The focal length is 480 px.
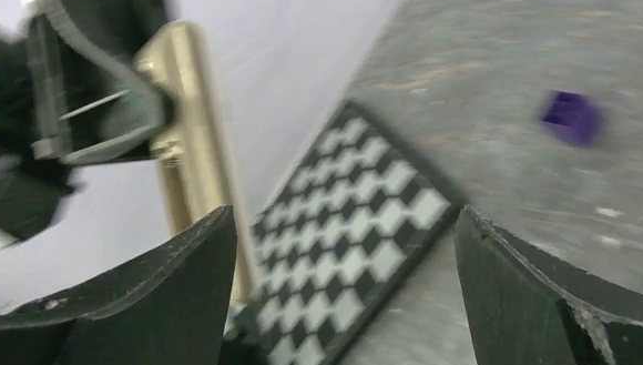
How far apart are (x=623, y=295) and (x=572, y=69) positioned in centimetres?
43.4

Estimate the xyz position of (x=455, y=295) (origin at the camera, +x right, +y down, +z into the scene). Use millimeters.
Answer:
(126, 105, 445)

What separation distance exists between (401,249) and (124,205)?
52.2 centimetres

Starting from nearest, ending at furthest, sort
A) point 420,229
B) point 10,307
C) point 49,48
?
point 49,48, point 420,229, point 10,307

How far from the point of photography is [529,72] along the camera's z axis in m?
0.49

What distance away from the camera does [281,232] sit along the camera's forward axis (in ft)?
2.32

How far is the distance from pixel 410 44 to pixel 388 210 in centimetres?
28.0

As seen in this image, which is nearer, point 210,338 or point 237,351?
point 210,338

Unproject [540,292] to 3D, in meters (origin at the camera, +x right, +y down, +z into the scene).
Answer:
(0.038, 0.019, 0.082)

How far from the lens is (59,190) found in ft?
1.19

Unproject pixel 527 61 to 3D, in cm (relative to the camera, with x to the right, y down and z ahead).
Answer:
(22.2, -13.0, 49.6)

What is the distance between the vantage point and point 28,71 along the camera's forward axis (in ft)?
1.06

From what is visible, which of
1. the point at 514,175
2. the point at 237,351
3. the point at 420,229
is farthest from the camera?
the point at 237,351

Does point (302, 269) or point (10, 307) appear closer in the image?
point (302, 269)

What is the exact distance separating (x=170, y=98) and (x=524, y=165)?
1.143 ft

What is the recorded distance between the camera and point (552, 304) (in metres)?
0.08

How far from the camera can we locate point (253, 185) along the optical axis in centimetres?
88.8

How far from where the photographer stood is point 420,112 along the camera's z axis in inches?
23.77

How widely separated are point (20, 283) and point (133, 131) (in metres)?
0.73

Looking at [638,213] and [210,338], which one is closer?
[210,338]

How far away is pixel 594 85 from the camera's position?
0.42 metres

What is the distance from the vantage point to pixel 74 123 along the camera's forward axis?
256 mm

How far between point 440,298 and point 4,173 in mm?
372
